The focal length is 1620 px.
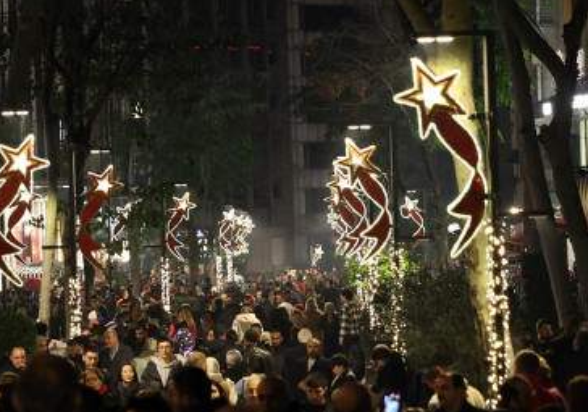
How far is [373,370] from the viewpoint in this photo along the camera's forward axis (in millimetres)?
23723

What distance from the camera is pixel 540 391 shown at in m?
12.8

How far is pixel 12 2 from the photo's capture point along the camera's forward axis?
36.8 m

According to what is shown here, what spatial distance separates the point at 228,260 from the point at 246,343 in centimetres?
5147

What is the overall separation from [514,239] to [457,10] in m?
33.1

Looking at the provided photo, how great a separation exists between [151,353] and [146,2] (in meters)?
14.2

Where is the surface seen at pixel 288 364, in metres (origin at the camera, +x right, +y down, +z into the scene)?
(-0.07, 1.92, 19.63)

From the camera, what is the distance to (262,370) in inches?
661

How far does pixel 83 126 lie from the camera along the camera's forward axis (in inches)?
1215

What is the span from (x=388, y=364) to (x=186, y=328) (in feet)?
27.4

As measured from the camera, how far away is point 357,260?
37949mm

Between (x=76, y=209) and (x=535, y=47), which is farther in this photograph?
(x=76, y=209)

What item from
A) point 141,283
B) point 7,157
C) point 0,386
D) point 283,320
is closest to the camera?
point 0,386

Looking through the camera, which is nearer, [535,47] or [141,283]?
[535,47]

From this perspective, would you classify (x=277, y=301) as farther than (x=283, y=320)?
Yes

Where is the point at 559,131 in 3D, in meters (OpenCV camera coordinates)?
(3.87, -1.08, 23.79)

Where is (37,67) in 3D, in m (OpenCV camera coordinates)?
(-5.35, -2.91, 33.70)

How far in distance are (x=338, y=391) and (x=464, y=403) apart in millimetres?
3337

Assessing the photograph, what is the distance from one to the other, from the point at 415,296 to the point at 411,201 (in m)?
17.2

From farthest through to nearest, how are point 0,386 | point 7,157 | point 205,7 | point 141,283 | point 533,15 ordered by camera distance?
point 141,283
point 533,15
point 205,7
point 7,157
point 0,386

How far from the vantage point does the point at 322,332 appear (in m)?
26.7

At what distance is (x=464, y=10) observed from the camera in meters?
18.3

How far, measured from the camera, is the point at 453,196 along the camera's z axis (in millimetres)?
69426
